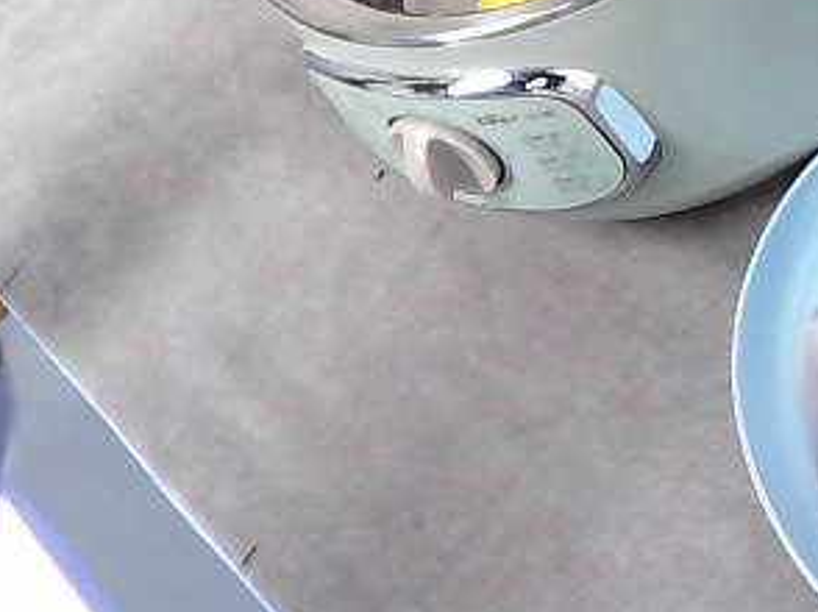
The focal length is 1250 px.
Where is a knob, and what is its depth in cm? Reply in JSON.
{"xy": [443, 159], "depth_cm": 39.6}
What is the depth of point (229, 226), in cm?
55.3
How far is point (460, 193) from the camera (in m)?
0.415
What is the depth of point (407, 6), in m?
0.475
